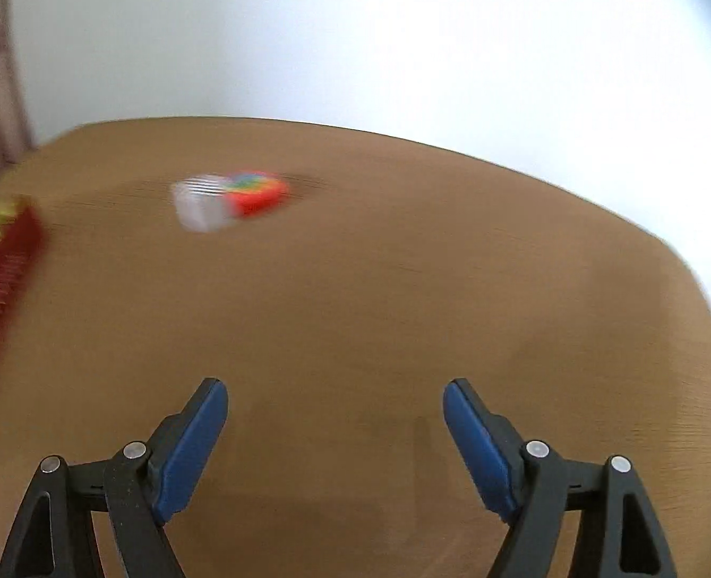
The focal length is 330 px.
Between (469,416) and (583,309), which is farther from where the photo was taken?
(583,309)

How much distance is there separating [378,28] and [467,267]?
31.8 centimetres

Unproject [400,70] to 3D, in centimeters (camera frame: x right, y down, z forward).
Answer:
(5.7, -26.5, 33.1)

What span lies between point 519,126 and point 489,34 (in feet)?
0.406

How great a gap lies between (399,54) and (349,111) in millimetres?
102

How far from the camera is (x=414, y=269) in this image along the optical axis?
183mm

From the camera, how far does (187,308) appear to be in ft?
0.473

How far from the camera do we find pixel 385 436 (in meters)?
0.118

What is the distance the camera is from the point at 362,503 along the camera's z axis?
0.326 ft

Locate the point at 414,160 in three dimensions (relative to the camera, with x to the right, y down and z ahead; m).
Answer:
(0.055, -0.119, 0.282)

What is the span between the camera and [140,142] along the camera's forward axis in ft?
0.879

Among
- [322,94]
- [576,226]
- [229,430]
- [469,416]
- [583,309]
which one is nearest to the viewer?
[469,416]

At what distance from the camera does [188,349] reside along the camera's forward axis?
5.13 inches

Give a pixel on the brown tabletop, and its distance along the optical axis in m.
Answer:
(364, 306), 0.161 m

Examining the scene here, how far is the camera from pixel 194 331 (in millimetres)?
137

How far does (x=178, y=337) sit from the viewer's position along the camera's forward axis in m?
0.133

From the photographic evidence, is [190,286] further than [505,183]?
No

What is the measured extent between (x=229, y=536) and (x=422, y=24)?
459 millimetres
